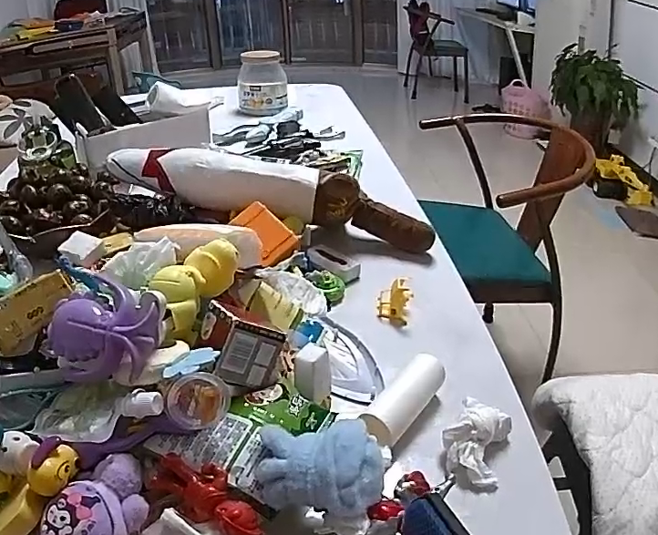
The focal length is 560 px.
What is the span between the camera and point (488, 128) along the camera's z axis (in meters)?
3.884

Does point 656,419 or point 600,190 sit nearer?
point 656,419

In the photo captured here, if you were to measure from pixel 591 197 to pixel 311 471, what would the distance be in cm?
307.7

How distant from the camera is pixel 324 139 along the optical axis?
3.404ft

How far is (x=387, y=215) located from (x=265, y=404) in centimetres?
38.7

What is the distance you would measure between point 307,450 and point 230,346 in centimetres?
10.1

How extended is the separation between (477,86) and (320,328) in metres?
4.803

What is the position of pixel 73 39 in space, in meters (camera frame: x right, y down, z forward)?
(-1.449, -1.455, 2.977)

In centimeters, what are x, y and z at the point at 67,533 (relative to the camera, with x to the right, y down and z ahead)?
(-16.6, 17.4, 30.8)

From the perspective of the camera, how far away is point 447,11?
15.324 ft

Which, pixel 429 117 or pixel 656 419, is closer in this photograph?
pixel 656 419

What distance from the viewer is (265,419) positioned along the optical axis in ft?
1.332

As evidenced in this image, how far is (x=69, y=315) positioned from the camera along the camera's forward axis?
0.396 m

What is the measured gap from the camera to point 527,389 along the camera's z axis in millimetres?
1593

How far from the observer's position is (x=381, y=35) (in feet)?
16.472

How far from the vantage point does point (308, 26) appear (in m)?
4.931

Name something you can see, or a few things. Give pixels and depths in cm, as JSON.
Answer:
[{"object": "white roll", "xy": [403, 401], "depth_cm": 47.3}, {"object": "padded stool", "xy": [646, 468], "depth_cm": 73.3}, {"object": "crumpled white tissue", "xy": [477, 436], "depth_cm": 45.5}, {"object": "wooden chair", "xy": [508, 231], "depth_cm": 150.4}]
